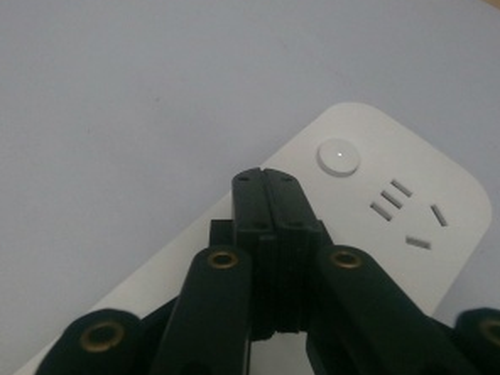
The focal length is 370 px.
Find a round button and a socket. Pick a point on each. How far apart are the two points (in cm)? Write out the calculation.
Round button: pixel (338, 159), depth ≈ 12.7 cm
Socket: pixel (407, 211), depth ≈ 12.0 cm
Difference across the image ≈ 2.7 cm
Depth difference = 12.7 - 12.0 = 0.7 cm
Total distance = √(difference across the image² + depth difference²) = √(2.7² + 0.7²) = 2.8 cm
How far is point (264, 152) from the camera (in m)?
0.17
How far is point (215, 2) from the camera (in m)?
0.22
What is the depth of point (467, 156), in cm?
17.6
